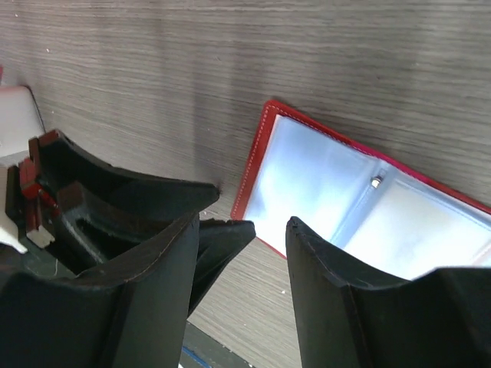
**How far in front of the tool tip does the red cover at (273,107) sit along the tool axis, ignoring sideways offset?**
2.9 inches

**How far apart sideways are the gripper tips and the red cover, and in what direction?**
0.8 inches to the right

